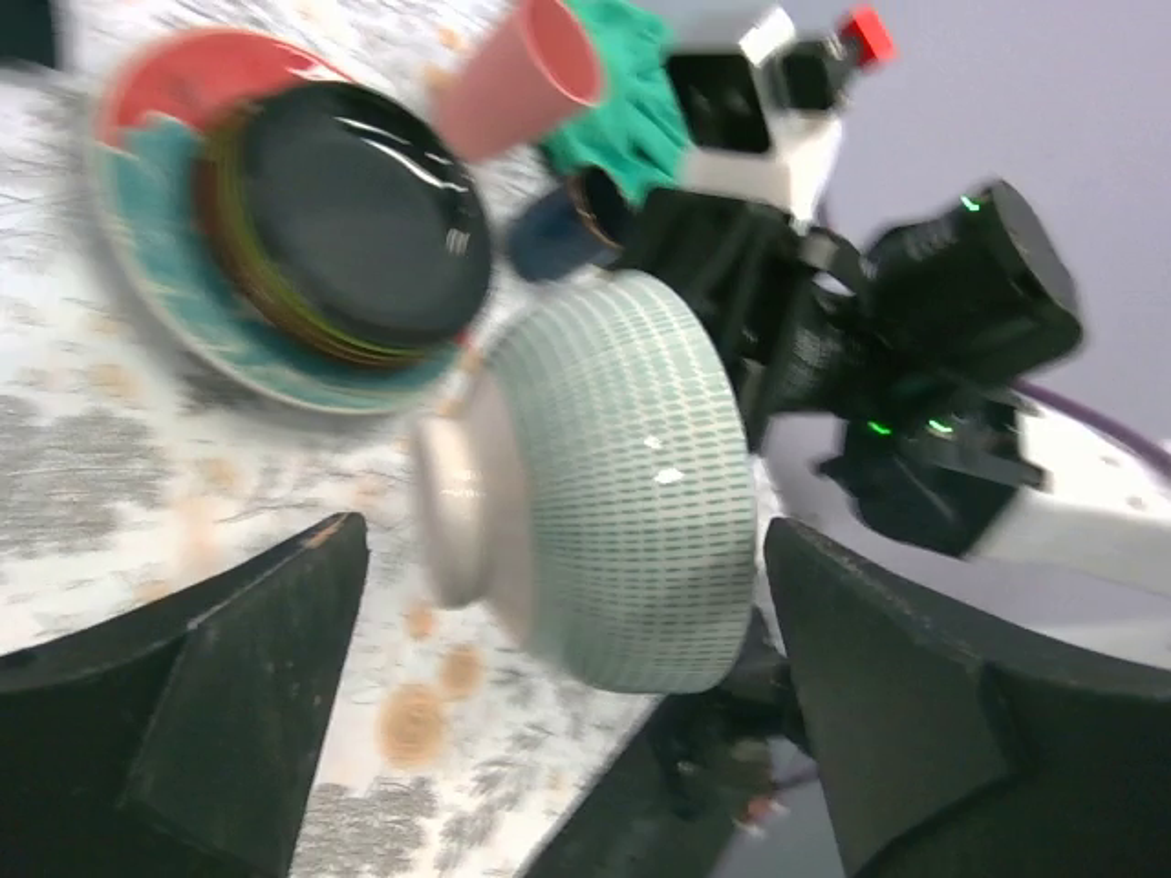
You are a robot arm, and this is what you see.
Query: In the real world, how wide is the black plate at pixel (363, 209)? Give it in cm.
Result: 14.2 centimeters.
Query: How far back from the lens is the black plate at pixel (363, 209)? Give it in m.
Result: 0.376 meters.
